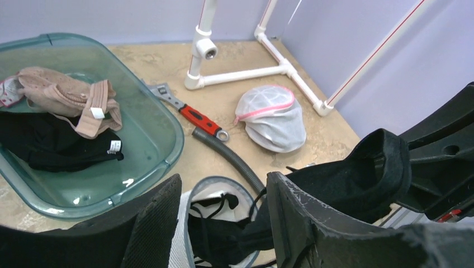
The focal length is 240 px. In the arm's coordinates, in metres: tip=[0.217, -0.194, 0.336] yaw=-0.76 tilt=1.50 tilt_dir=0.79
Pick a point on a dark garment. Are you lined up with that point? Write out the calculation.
Dark garment: pixel (38, 136)
Going straight down, the gripper lands at: (166, 266)
Error right in the picture ≈ -0.241 m
Error up in the picture ≈ 0.165 m
Picture right, in the arm's axes = (cos(yaw), sin(yaw)) = (cos(-0.76), sin(-0.76)) = (0.725, -0.689)
Picture up, in the arm's axes = (-sin(yaw), cos(yaw)) = (0.689, 0.725)
Move = error right × picture right + error up × picture up = -0.241 × (0.725, -0.689) + 0.165 × (0.689, 0.725) = (-0.061, 0.286) m
Target = tip + move = (0.217, -0.194) + (-0.061, 0.286) = (0.156, 0.092) m
Length of the move = √((-0.061)² + 0.286²) = 0.292 m
Lined up (within 0.02 m)? 0.292 ≥ 0.02, so no
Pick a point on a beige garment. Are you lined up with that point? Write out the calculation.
Beige garment: pixel (63, 96)
Going straight down, the gripper lands at: (166, 266)
Error right in the picture ≈ -0.219 m
Error up in the picture ≈ 0.221 m
Picture right, in the arm's axes = (cos(yaw), sin(yaw)) = (cos(-0.76), sin(-0.76)) = (0.725, -0.689)
Picture up, in the arm's axes = (-sin(yaw), cos(yaw)) = (0.689, 0.725)
Move = error right × picture right + error up × picture up = -0.219 × (0.725, -0.689) + 0.221 × (0.689, 0.725) = (-0.007, 0.311) m
Target = tip + move = (0.217, -0.194) + (-0.007, 0.311) = (0.210, 0.117) m
Length of the move = √((-0.007)² + 0.311²) = 0.311 m
Lined up (within 0.02 m)? 0.311 ≥ 0.02, so no
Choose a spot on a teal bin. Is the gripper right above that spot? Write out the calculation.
Teal bin: pixel (73, 195)
Going straight down, the gripper lands at: (166, 266)
Error right in the picture ≈ -0.172 m
Error up in the picture ≈ 0.096 m
Picture right, in the arm's axes = (cos(yaw), sin(yaw)) = (cos(-0.76), sin(-0.76)) = (0.725, -0.689)
Picture up, in the arm's axes = (-sin(yaw), cos(yaw)) = (0.689, 0.725)
Move = error right × picture right + error up × picture up = -0.172 × (0.725, -0.689) + 0.096 × (0.689, 0.725) = (-0.059, 0.188) m
Target = tip + move = (0.217, -0.194) + (-0.059, 0.188) = (0.158, -0.006) m
Length of the move = √((-0.059)² + 0.188²) = 0.197 m
Lined up (within 0.02 m)? 0.197 ≥ 0.02, so no
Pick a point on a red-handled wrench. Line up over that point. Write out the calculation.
Red-handled wrench: pixel (199, 120)
Going straight down, the gripper lands at: (166, 266)
Error right in the picture ≈ 0.017 m
Error up in the picture ≈ 0.306 m
Picture right, in the arm's axes = (cos(yaw), sin(yaw)) = (cos(-0.76), sin(-0.76)) = (0.725, -0.689)
Picture up, in the arm's axes = (-sin(yaw), cos(yaw)) = (0.689, 0.725)
Move = error right × picture right + error up × picture up = 0.017 × (0.725, -0.689) + 0.306 × (0.689, 0.725) = (0.223, 0.210) m
Target = tip + move = (0.217, -0.194) + (0.223, 0.210) = (0.440, 0.016) m
Length of the move = √(0.223² + 0.210²) = 0.306 m
Already lined up (within 0.02 m)? 0.306 ≥ 0.02, so no
